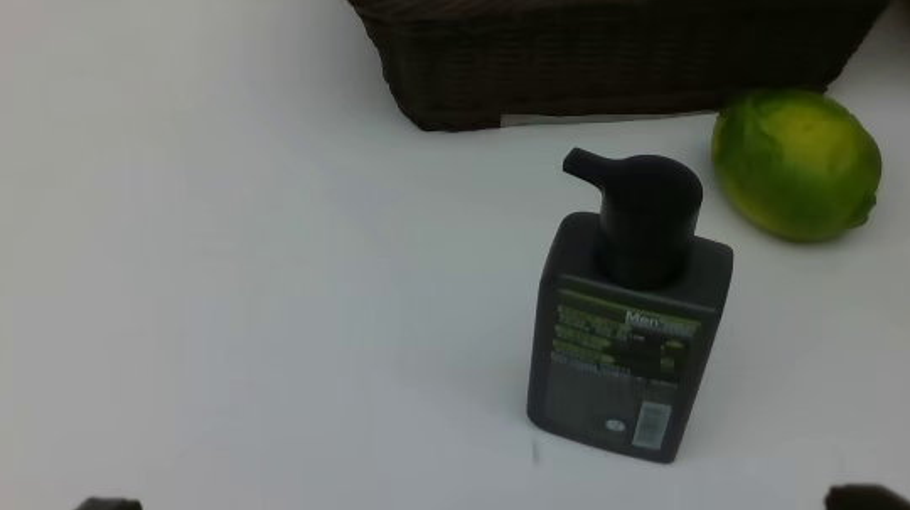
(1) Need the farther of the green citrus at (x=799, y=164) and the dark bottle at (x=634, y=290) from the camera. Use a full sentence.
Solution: Of the green citrus at (x=799, y=164) and the dark bottle at (x=634, y=290), the one with the larger depth is the green citrus.
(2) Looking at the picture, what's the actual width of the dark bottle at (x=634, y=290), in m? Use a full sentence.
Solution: The real-world width of the dark bottle at (x=634, y=290) is close to 0.061 m.
